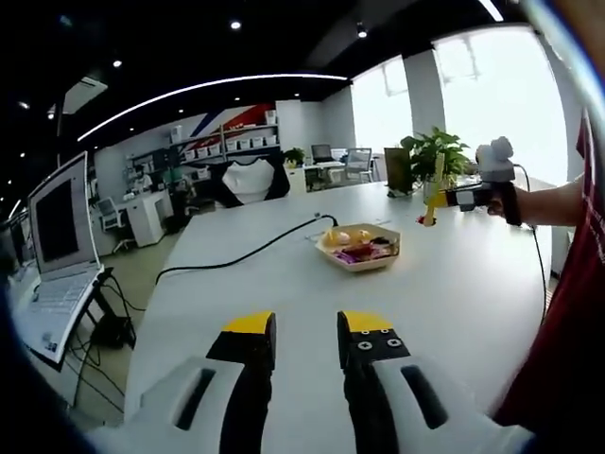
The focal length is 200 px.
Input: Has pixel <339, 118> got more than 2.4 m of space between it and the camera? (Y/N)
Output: Y
